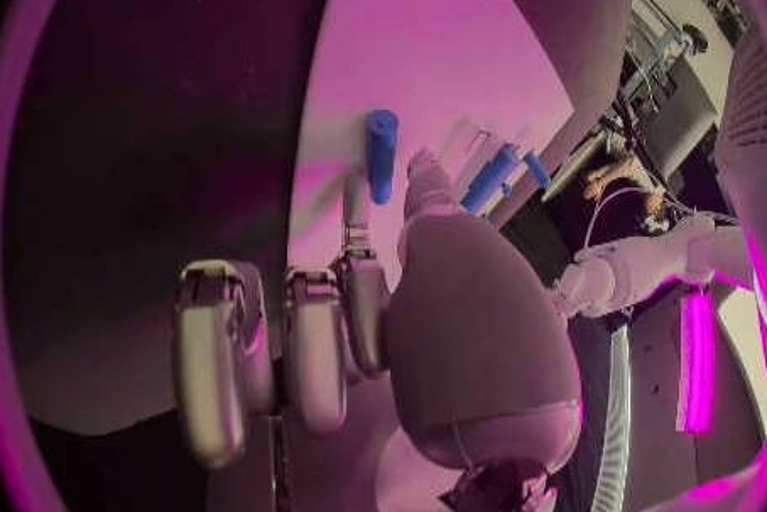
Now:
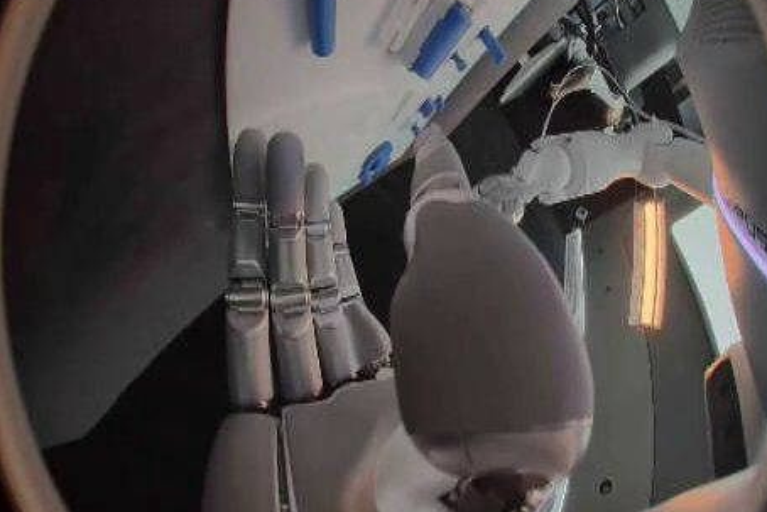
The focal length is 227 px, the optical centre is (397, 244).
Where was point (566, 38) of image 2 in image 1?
[604, 132]
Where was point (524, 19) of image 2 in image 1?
[564, 133]
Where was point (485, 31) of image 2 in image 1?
[529, 155]
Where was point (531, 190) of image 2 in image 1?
[574, 304]
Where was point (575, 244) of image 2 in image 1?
[620, 343]
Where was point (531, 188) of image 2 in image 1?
[574, 302]
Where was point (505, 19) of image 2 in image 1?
[547, 138]
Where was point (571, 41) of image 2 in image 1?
[609, 135]
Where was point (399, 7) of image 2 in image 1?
[451, 157]
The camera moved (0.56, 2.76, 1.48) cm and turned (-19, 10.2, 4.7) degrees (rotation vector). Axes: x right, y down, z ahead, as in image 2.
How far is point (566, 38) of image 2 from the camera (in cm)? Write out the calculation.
Same point in image 1: (604, 132)
Lens distortion: too large to triangulate
Depth ~ 102.5 cm
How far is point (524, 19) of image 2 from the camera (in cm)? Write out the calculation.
Same point in image 1: (564, 133)
Lens distortion: too large to triangulate
Depth ~ 29.0 cm
